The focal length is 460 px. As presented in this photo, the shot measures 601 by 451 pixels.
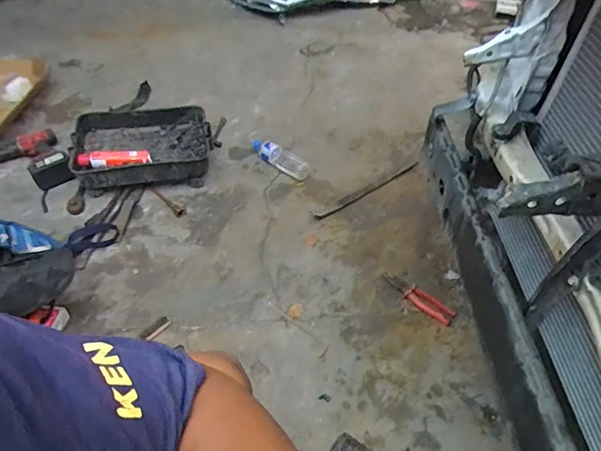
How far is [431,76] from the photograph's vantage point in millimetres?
1759

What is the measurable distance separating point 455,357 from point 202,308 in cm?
59.8

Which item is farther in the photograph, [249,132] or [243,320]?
[249,132]

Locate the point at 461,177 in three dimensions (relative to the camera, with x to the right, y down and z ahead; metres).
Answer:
(0.296, -0.089, 0.850)

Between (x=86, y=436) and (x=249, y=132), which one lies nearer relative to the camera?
(x=86, y=436)

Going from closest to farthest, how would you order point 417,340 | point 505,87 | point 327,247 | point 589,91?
point 589,91, point 505,87, point 417,340, point 327,247

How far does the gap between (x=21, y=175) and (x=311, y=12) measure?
5.006 ft

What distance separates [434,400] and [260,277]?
49.1 cm

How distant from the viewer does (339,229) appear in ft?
4.290

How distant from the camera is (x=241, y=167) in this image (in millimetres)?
1462

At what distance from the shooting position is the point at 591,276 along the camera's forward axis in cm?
59.0

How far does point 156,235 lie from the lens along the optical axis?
127.8 centimetres

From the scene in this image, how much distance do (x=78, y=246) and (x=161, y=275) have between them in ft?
0.806

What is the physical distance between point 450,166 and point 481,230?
0.172 m

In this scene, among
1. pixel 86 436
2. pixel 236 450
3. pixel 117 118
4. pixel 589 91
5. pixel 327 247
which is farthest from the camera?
pixel 117 118

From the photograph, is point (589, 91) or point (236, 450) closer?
point (236, 450)

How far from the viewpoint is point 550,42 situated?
750mm

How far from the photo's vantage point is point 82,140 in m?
1.401

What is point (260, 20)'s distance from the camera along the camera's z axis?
2.272 m

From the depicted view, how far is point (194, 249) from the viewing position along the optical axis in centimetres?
124.7

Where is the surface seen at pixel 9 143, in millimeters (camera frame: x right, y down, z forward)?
(-930, -263, 1477)

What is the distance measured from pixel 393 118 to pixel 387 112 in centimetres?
5.0

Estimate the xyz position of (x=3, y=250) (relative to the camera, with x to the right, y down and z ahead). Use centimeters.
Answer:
(-66.0, 5.5, 102.9)
